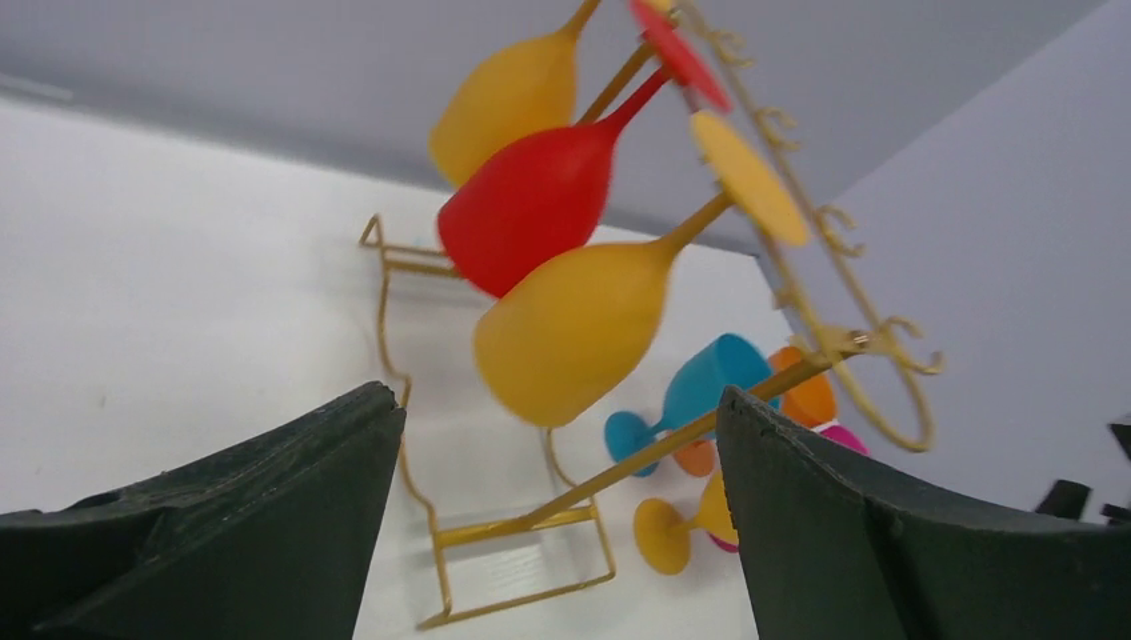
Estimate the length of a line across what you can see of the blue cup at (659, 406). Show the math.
True size ≈ 18.2 cm
Endpoints: (605, 439), (756, 349)
Apparent size = √((756 − 605)² + (439 − 349)²) = 176 px
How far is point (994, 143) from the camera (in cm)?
80.8
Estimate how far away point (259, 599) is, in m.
0.09
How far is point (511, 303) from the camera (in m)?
0.31
